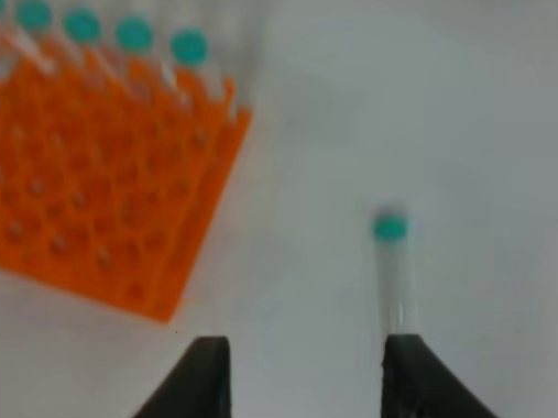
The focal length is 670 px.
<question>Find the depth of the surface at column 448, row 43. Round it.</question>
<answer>50 centimeters</answer>
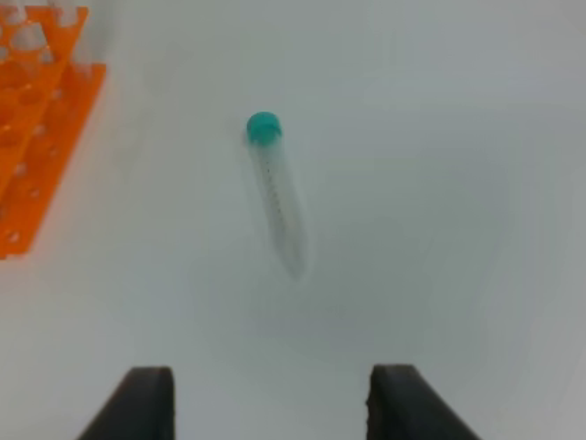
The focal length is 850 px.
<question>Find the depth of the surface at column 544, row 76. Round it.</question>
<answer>55 centimeters</answer>
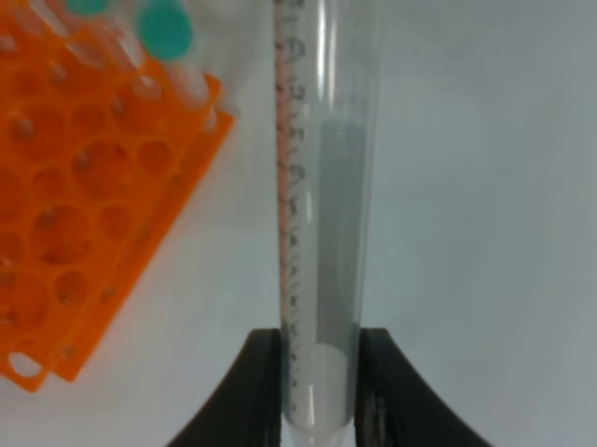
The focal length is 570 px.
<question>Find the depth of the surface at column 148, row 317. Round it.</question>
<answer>31 centimeters</answer>
